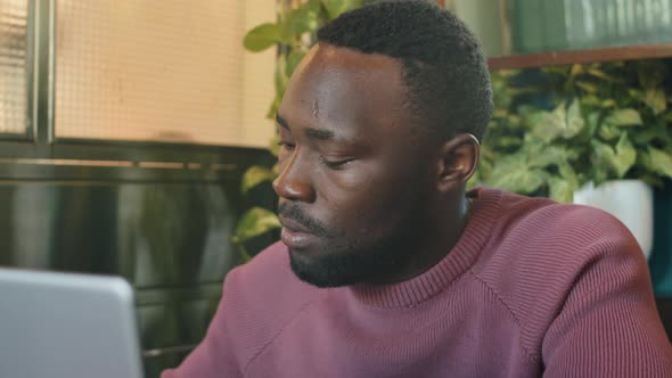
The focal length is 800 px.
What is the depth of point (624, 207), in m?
2.031
